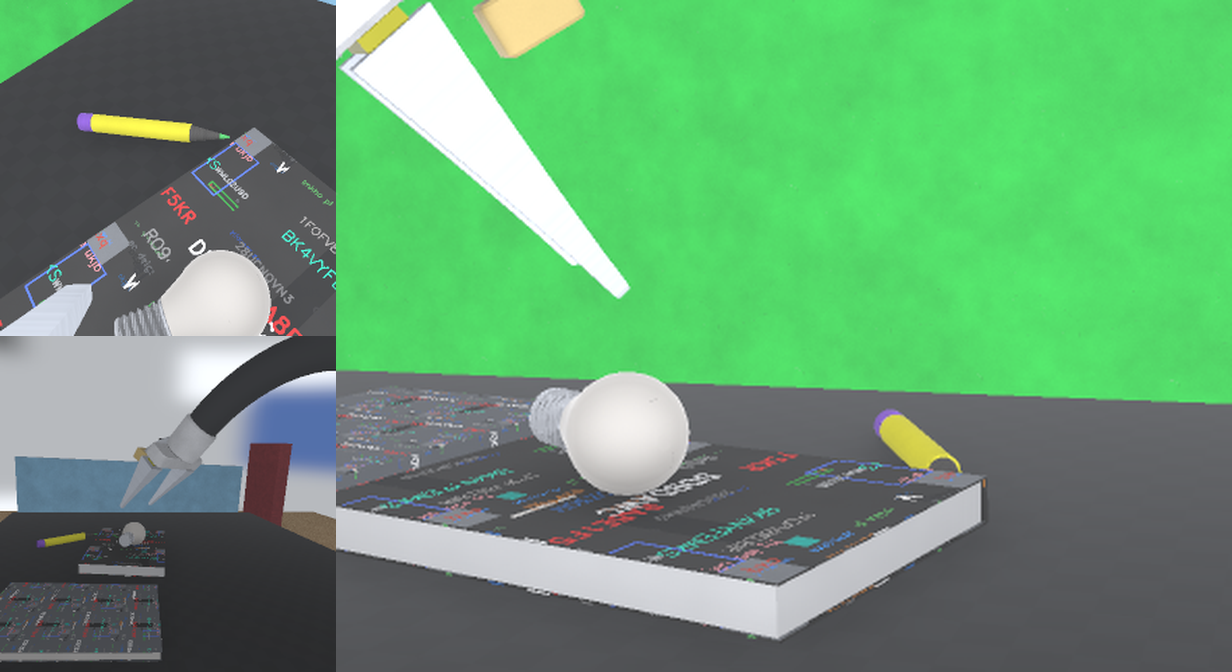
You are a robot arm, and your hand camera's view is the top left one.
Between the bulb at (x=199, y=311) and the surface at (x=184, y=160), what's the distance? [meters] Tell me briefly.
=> Close to 0.152 m.
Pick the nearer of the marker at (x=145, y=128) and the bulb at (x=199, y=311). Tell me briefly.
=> It's the bulb.
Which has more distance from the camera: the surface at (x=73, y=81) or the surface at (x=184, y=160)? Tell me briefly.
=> The surface at (x=73, y=81) sits farther back.
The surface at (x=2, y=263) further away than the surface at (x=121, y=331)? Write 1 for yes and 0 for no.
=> 1
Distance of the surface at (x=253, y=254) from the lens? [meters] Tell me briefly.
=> Around 0.176 m.
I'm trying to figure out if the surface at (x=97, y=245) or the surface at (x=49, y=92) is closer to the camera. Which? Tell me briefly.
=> Closer: the surface at (x=97, y=245)
